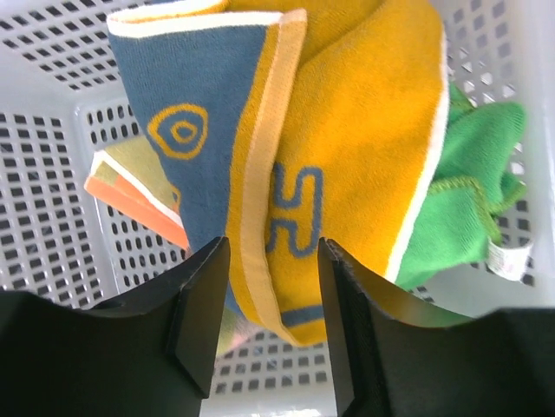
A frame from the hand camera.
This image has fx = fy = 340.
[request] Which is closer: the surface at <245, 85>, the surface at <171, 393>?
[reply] the surface at <171, 393>
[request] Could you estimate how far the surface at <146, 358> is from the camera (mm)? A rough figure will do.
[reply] ~60 mm
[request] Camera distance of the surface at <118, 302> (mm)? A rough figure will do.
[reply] ~75 mm
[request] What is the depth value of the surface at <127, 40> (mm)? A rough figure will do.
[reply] ~177 mm
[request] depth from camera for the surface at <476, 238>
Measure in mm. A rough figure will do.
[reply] ~181 mm
